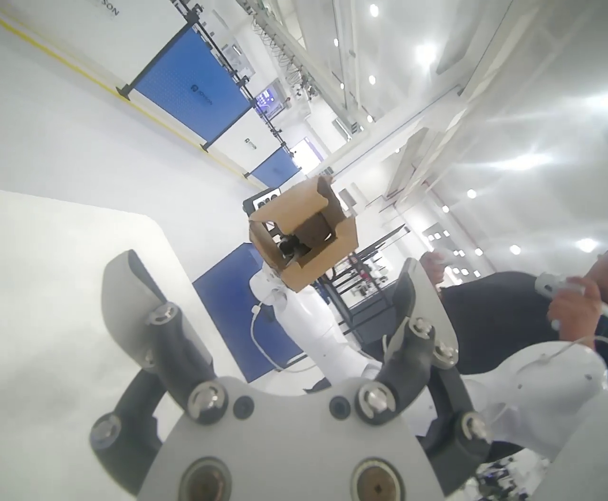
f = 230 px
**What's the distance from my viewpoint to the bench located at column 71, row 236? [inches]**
17 in

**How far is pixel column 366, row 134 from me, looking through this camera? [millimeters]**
6055 mm

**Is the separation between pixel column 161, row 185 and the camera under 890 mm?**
no

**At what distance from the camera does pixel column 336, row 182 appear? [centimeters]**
648 cm

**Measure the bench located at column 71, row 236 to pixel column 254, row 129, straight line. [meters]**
4.12 m

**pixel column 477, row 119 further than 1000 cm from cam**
no

